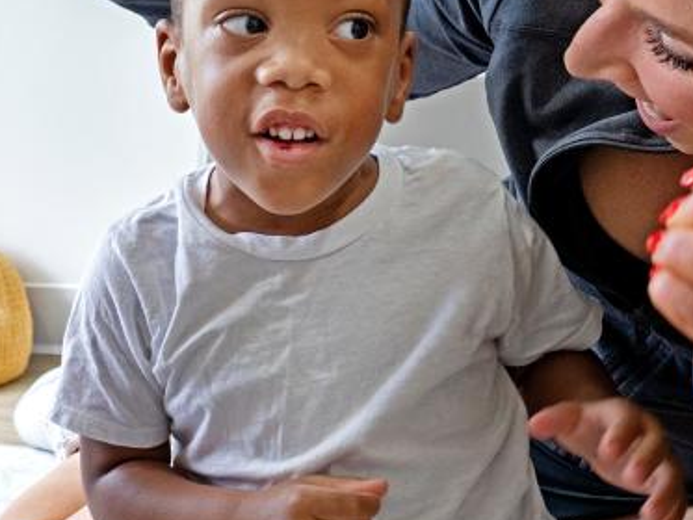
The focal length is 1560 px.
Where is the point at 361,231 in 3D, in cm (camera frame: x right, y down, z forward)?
(1, -2, 97)

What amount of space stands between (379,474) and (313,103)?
0.76 ft

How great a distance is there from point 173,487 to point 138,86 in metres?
1.70

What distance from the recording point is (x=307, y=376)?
3.16 feet

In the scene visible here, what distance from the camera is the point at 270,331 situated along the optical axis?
969 mm

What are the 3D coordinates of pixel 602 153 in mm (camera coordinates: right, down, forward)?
(181, -75, 1094)

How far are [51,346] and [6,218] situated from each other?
0.24 metres

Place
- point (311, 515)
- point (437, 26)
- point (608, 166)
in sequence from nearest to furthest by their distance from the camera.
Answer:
1. point (311, 515)
2. point (608, 166)
3. point (437, 26)

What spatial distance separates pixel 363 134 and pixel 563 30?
1.07 feet

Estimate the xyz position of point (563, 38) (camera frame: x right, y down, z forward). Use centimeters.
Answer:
(17, -17, 121)

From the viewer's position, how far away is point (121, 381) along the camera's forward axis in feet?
3.23

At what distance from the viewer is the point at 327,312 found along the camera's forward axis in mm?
965

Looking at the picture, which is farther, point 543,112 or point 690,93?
point 543,112

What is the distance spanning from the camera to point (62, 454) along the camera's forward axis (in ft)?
5.74

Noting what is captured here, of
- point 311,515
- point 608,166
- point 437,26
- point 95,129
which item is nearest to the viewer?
point 311,515

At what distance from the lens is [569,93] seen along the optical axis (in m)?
1.19

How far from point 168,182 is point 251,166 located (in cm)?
167

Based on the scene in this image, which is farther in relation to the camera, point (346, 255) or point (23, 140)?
point (23, 140)

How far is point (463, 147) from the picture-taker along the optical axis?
220 centimetres

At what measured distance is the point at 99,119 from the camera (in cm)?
263

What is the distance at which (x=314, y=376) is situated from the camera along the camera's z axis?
0.96m

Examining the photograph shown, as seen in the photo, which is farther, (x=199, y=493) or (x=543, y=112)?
(x=543, y=112)

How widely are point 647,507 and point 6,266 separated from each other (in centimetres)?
191
